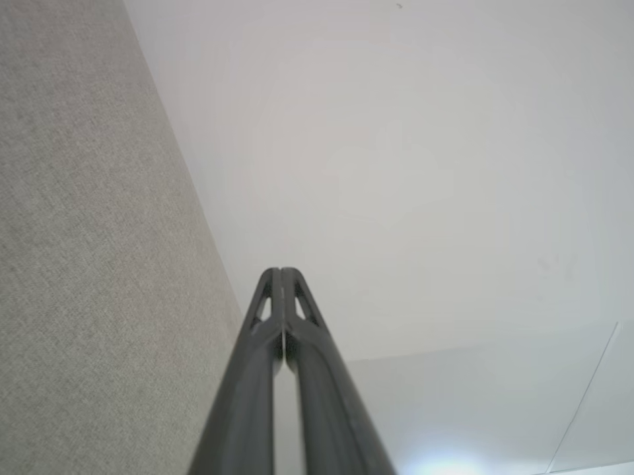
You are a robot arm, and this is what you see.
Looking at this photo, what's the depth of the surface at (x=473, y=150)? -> 22.7 inches
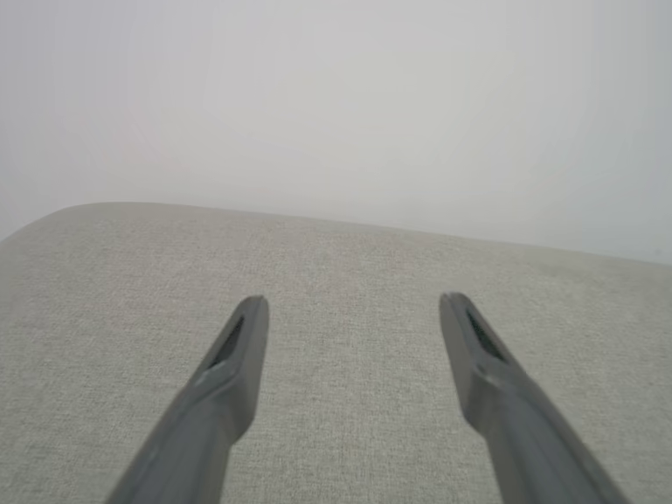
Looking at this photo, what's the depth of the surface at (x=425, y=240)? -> 19.5 inches
